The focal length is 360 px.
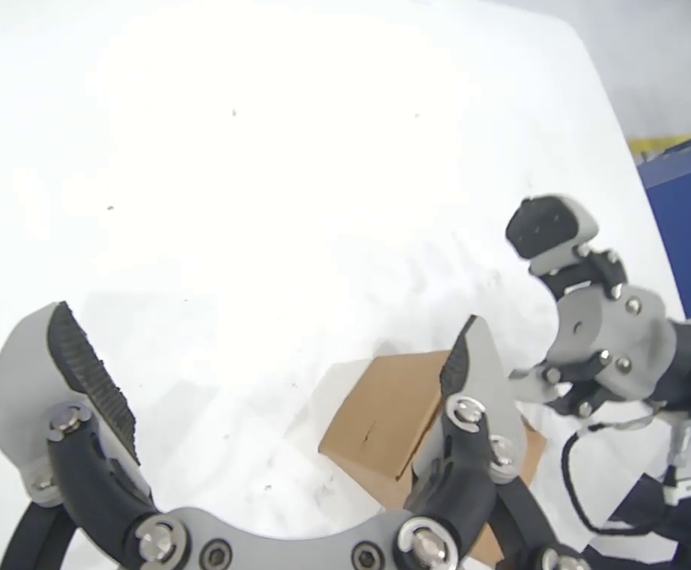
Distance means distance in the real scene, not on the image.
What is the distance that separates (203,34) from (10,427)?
0.28m

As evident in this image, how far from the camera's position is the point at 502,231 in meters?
0.38

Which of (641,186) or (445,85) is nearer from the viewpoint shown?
(445,85)

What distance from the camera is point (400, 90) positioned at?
34.6 centimetres

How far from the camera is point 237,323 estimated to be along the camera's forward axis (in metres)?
0.22

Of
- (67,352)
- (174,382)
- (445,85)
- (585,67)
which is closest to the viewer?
(67,352)

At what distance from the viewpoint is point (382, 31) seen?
348 mm

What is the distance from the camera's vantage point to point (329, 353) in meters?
0.25

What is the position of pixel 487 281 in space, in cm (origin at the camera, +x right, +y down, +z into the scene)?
(13.0, -0.3, 35.4)

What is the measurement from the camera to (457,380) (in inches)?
4.07

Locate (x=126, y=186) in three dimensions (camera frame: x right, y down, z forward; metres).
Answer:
(-0.130, -0.060, 0.198)

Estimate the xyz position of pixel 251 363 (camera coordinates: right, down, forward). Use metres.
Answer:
(-0.058, 0.050, 0.219)

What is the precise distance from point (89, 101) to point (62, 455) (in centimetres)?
22.4

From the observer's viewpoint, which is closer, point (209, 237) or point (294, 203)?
point (209, 237)

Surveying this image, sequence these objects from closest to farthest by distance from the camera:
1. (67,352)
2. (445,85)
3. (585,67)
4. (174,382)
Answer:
(67,352), (174,382), (445,85), (585,67)

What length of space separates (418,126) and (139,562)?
0.37 metres

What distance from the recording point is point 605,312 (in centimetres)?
24.4

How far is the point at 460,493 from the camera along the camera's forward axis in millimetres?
63

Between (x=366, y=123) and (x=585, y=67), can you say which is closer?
(x=366, y=123)

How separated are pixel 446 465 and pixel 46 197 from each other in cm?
22.7

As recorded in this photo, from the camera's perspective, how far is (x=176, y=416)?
0.19m

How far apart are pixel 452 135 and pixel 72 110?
322mm
